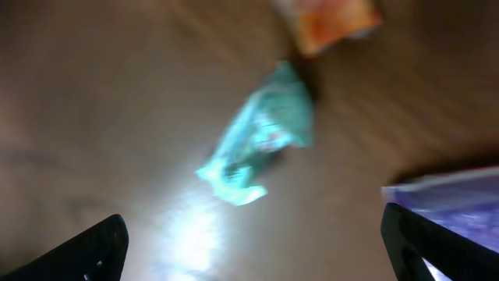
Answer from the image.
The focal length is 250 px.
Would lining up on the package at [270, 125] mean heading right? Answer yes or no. Yes
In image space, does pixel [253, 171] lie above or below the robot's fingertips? Above
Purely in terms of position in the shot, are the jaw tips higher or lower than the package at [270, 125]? Lower
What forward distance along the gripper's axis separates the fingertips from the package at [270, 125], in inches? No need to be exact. 4 inches
